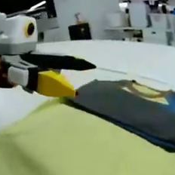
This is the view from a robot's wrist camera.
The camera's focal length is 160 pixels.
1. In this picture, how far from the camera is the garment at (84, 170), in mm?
Maybe 211 mm.
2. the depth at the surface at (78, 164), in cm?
About 22.5 cm from the camera.
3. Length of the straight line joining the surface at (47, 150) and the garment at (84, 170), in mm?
That's roughly 84 mm.
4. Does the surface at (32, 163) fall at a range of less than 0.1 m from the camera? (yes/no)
no
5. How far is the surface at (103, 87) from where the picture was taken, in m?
Looks like 0.450 m.
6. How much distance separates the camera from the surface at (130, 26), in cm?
It's about 252.3 cm away.
